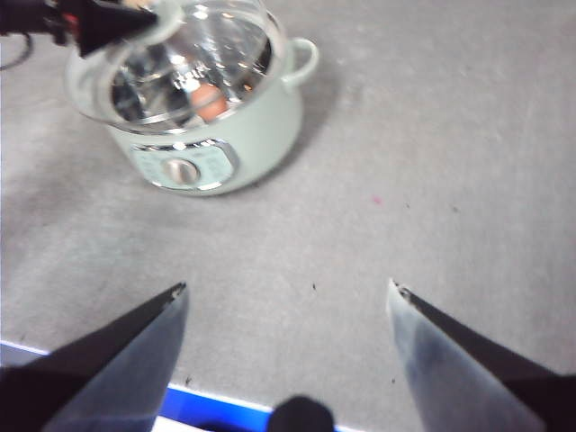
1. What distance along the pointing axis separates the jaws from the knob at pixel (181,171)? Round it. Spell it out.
thirty-three centimetres
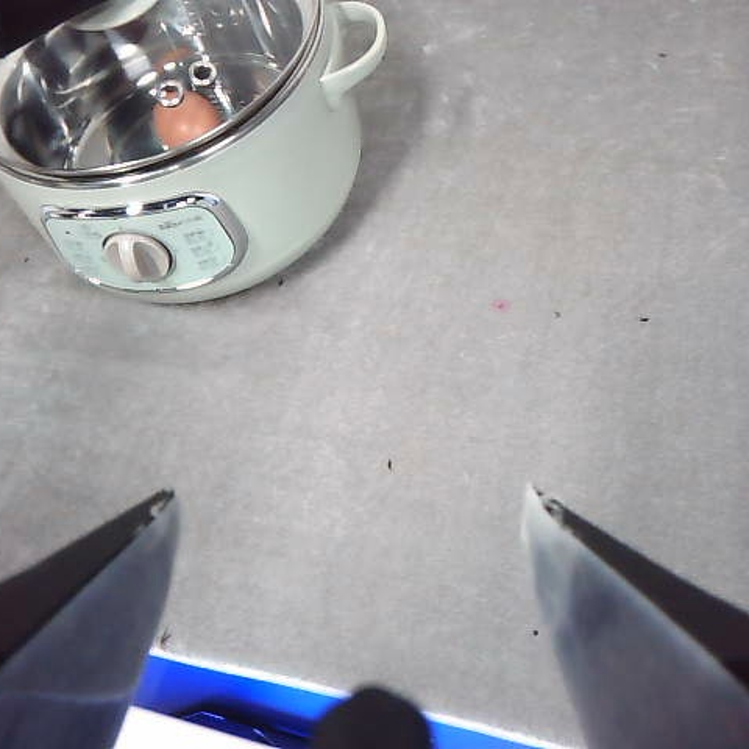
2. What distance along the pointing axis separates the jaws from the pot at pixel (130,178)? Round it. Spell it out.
twenty-nine centimetres
